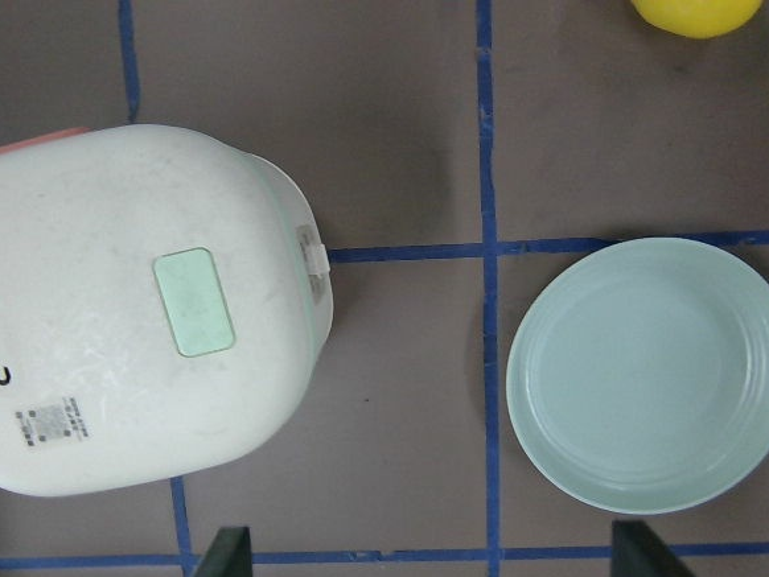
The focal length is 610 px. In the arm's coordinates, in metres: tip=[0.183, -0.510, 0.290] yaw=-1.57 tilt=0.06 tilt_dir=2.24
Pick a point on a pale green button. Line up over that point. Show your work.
Pale green button: pixel (186, 276)
Going straight down, the gripper lands at: (420, 342)
Error right in the image ≈ -0.100 m
Error up in the image ≈ 0.064 m
Image right, in the arm's axes = (cos(yaw), sin(yaw)) = (cos(-1.57), sin(-1.57)) = (0.001, -1.000)
Image up, in the arm's axes = (-sin(yaw), cos(yaw)) = (1.000, 0.001)
Move = error right × image right + error up × image up = -0.100 × (0.001, -1.000) + 0.064 × (1.000, 0.001) = (0.064, 0.100) m
New position = tip + move = (0.183, -0.510) + (0.064, 0.100) = (0.247, -0.410) m
Length of the move = √(0.064² + 0.100²) = 0.119 m
Lined up before moving (within 0.02 m)? 0.119 ≥ 0.02, so no
